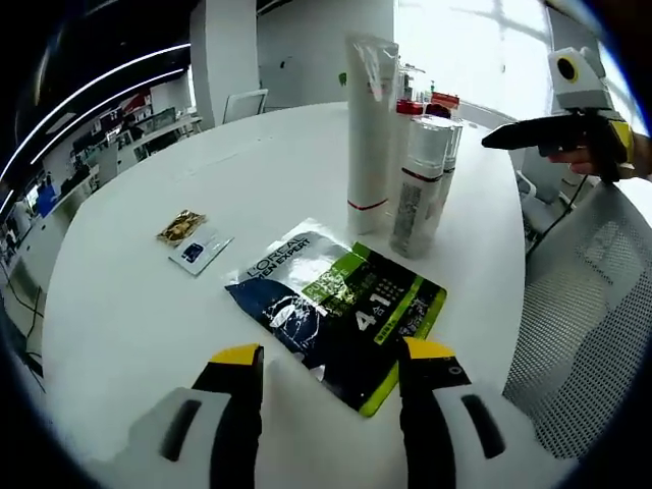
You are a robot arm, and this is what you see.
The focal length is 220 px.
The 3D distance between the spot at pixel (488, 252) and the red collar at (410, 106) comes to 17.9 cm.
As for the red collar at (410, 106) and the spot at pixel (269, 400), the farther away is the red collar at (410, 106).
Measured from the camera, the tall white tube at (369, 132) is 15.1 cm away.
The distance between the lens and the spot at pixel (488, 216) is 25.3 cm.
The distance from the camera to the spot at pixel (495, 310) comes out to 14.7 cm.
